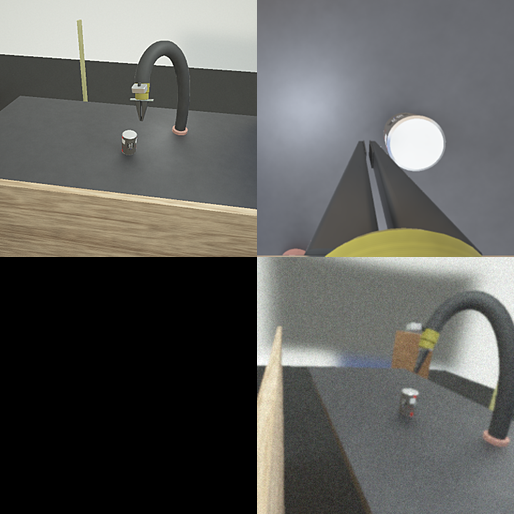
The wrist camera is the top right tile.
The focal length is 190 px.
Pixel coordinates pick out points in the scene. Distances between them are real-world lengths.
(1) How far does the spot at (477, 64) sit from the spot at (465, 142)?
Solution: Roughly 0.134 m.
(2) How far does the can at (414, 141) sit from the spot at (484, 116)?
Solution: Roughly 0.178 m.
(3) How far does the spot at (290, 103) sit from the spot at (303, 6)?
Solution: Roughly 0.180 m.
(4) How far does the spot at (364, 99) sit from the spot at (275, 48)?
Solution: Roughly 0.199 m.
